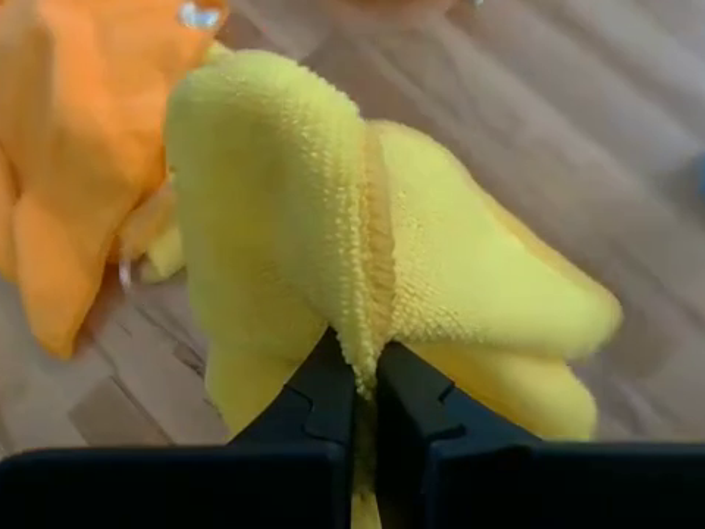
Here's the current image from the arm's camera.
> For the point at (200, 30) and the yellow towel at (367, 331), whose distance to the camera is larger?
point at (200, 30)
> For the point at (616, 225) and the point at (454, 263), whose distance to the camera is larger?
point at (616, 225)
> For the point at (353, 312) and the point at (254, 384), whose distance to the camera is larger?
point at (254, 384)
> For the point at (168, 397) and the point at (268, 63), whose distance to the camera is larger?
point at (168, 397)
